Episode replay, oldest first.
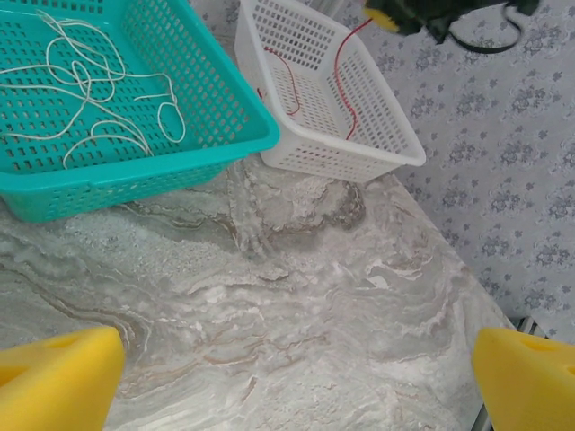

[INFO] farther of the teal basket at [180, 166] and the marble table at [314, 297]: The marble table
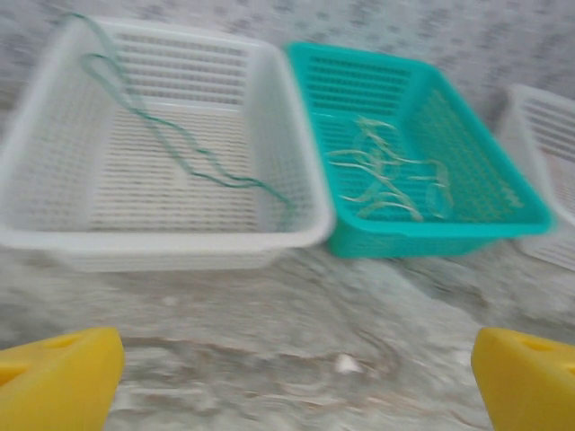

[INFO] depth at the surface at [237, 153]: 48 cm
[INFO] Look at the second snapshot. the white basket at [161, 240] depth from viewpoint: 25 cm
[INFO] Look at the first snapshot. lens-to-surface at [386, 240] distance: 54 cm
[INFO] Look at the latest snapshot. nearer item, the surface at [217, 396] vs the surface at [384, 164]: The surface at [217, 396]
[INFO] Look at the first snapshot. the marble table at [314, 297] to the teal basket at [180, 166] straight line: 22 cm
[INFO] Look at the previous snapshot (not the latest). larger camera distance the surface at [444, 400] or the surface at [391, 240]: The surface at [391, 240]
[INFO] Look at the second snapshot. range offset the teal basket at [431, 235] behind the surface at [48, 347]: 24 cm
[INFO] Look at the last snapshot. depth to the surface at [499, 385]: 8 cm
